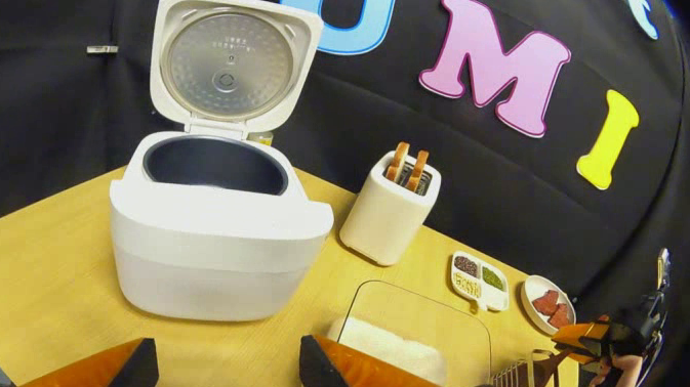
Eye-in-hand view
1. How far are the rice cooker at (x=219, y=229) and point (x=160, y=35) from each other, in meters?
They're about 0.333 m apart.
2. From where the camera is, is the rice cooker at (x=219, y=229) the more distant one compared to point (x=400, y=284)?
no
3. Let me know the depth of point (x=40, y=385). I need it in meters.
0.057 m, roughly.
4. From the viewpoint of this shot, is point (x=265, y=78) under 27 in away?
yes
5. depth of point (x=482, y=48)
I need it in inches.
26.3 in.
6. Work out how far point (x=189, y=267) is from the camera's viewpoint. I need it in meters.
Point (x=189, y=267) sits about 0.264 m away.
